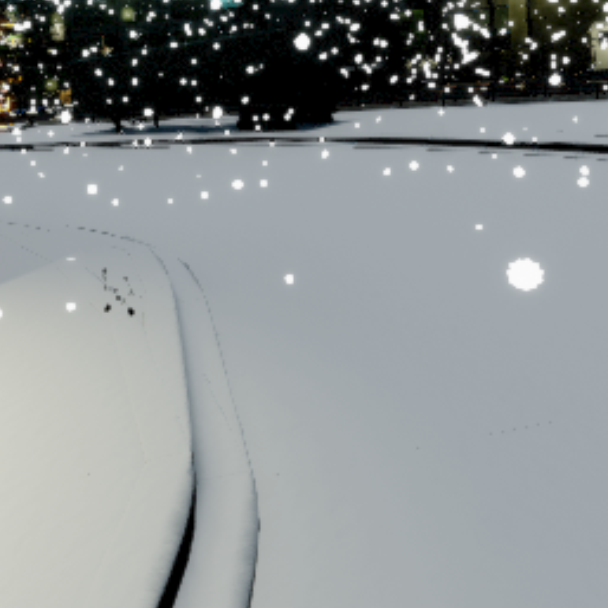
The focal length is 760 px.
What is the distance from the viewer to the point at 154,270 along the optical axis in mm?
10144

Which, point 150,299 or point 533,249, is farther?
point 533,249

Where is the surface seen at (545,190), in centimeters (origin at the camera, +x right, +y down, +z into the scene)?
(427, -211, 1381)

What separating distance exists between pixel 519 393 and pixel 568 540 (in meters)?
1.86

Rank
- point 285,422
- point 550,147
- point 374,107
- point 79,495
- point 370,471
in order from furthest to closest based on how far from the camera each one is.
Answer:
point 374,107 → point 550,147 → point 285,422 → point 370,471 → point 79,495

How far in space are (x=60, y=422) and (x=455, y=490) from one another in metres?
3.03

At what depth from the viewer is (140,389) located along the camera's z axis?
662cm

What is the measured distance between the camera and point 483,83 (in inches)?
1444

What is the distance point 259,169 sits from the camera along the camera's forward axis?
20.1m

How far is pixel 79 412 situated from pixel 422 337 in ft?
11.3

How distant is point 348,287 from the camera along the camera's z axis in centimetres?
967

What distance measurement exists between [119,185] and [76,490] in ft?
51.9

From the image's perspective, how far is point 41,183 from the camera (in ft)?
73.0

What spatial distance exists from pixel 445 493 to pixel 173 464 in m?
1.80

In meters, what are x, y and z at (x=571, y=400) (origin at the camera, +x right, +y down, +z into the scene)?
(2.06, 0.68, 6.43)

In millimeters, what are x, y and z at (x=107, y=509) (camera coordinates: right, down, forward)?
(-1252, 1242, 5043)

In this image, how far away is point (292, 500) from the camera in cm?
546

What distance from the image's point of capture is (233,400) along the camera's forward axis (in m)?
6.83

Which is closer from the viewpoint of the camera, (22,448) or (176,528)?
(176,528)

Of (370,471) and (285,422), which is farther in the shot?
(285,422)

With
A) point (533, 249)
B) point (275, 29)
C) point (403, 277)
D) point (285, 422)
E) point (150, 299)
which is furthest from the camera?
point (275, 29)

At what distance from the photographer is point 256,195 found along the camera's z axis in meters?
16.4

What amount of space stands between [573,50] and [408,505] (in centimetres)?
3874
